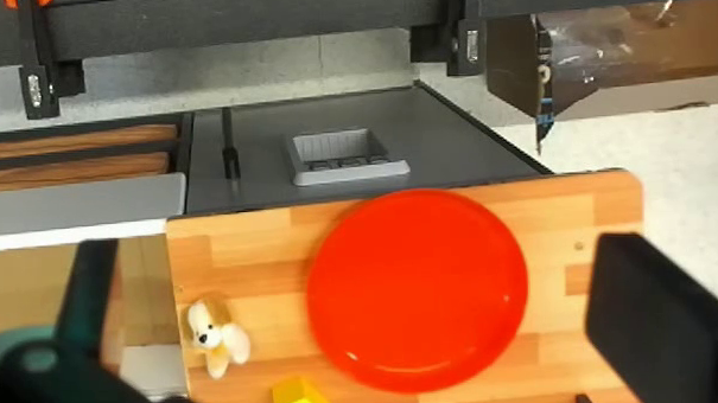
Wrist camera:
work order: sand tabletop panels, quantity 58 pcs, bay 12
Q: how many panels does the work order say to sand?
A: it says to sand 58 pcs.
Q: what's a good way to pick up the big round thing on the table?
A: grip it by the rim
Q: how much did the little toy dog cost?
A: can't tell from a photo
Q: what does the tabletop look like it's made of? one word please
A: wood
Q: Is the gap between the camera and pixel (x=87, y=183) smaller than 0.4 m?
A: no
